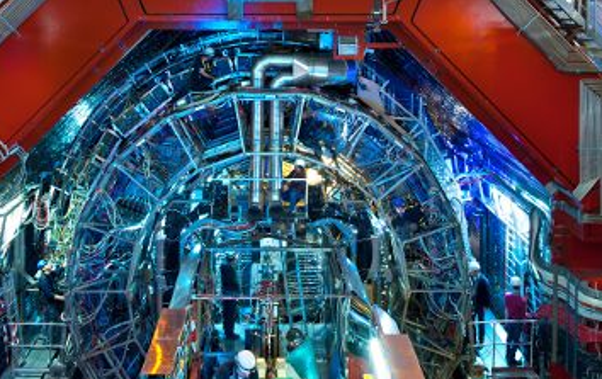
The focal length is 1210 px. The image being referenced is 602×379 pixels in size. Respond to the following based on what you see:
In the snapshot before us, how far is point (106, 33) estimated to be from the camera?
9.84 m

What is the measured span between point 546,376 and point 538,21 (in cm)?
319

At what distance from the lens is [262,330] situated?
10.4 meters

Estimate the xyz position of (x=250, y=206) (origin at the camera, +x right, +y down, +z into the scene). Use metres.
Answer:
(-0.46, 0.15, 10.98)

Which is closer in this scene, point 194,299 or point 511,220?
point 194,299

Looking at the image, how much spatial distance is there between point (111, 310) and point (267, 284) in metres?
1.56

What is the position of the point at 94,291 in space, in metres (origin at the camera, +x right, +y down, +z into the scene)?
(-1.87, 0.92, 10.89)

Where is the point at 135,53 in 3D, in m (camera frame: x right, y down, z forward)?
(-1.64, -1.35, 11.95)

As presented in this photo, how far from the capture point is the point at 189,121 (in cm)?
1076

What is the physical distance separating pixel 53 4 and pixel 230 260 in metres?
3.48

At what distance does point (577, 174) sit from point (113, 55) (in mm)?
3981

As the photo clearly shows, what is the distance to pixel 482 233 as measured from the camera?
1388 centimetres

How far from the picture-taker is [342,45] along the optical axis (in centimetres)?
1024

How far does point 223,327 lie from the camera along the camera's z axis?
37.9 feet

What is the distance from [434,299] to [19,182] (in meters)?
4.08

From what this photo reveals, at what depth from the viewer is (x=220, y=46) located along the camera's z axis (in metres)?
11.8

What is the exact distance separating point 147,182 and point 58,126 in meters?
1.59

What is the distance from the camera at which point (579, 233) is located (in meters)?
10.1

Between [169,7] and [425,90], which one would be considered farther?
[425,90]

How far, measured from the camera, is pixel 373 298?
11396mm

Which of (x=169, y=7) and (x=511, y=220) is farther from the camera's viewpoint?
(x=511, y=220)
